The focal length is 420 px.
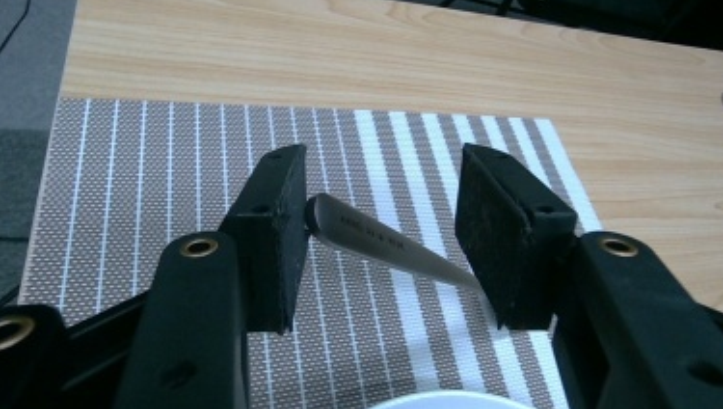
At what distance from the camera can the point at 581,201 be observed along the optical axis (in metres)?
0.27

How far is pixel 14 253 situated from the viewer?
75.3cm

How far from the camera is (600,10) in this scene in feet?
3.11

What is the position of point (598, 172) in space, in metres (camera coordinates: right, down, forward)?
(0.166, -0.022, 0.293)

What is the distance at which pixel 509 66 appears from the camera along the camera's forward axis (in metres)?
0.32

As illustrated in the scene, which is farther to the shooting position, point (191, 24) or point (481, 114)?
point (481, 114)

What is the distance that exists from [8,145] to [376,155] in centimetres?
94.9

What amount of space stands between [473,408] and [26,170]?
0.98 meters

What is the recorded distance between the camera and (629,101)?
34.7 cm

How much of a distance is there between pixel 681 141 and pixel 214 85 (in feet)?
1.19

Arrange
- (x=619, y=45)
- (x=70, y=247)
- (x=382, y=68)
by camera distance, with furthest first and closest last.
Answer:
(x=619, y=45), (x=382, y=68), (x=70, y=247)

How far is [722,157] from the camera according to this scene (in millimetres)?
348

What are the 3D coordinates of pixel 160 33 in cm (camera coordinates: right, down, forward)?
(-11.7, -10.0, 24.0)

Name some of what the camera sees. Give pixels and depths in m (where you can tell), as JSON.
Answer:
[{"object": "placemat", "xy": [143, 174], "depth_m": 0.199}, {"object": "fork handle", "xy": [374, 240]}]

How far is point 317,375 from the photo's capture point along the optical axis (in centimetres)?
17.9

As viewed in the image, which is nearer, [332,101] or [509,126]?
[332,101]

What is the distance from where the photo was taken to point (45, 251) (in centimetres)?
17.2

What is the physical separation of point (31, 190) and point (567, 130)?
94.7 centimetres
